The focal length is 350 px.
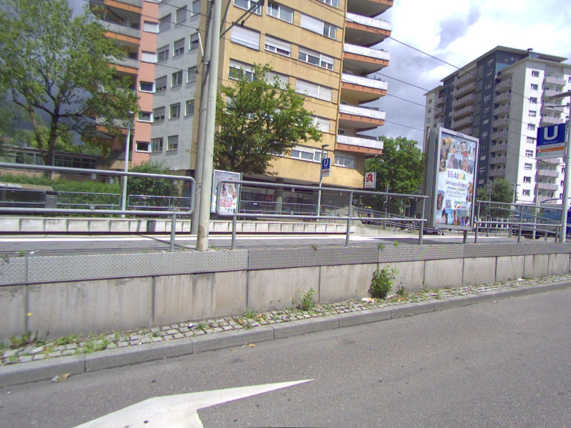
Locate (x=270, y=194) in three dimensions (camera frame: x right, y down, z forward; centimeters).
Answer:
(-150, -184, 3471)

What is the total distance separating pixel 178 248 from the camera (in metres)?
4.48

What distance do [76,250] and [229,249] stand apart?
5.69 feet

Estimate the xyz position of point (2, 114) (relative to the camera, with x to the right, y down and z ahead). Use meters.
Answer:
(-22.66, -7.69, 28.33)

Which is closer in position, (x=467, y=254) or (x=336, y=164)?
(x=467, y=254)

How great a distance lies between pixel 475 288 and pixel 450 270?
57 cm

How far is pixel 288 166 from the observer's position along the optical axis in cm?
3070

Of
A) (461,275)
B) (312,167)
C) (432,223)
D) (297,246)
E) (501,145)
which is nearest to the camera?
(297,246)

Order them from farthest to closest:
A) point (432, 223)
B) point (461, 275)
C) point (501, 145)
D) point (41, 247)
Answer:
point (501, 145), point (461, 275), point (432, 223), point (41, 247)

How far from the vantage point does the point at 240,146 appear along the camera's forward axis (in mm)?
23850

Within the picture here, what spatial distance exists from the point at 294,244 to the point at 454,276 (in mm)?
3677

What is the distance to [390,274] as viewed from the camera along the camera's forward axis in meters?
5.99

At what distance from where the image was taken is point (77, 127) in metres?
27.4

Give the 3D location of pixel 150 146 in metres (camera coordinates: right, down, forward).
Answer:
(-12.94, -6.17, 33.65)

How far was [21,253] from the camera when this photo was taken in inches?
142

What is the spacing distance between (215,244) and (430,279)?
430cm

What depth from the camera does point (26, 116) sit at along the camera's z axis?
98.7 feet

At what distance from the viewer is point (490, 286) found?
703 centimetres

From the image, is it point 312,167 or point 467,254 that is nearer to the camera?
point 467,254

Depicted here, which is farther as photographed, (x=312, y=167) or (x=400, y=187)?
(x=400, y=187)

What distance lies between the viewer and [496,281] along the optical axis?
750 centimetres

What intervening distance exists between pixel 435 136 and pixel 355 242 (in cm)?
254

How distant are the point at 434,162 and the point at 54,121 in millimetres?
27085
